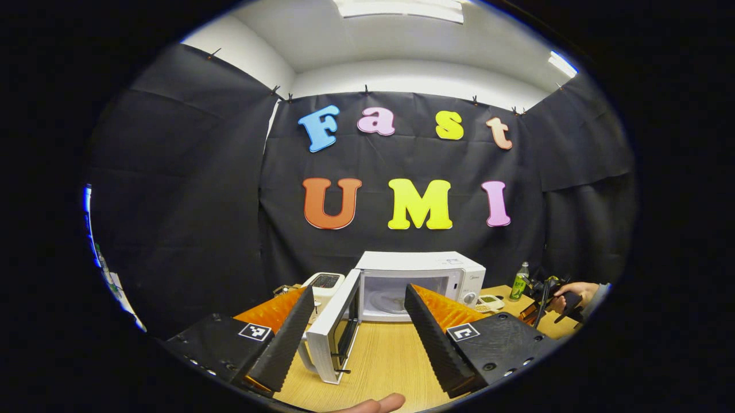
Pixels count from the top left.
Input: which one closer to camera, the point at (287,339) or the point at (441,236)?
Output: the point at (287,339)
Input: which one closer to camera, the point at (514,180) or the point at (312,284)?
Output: the point at (312,284)
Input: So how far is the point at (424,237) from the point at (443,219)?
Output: about 14.6 cm
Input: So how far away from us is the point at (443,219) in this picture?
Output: about 87.8 cm
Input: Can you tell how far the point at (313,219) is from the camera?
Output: about 90.9 cm
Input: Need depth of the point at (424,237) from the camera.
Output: about 87.4 cm
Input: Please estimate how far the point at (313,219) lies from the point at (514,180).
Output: about 121.3 cm
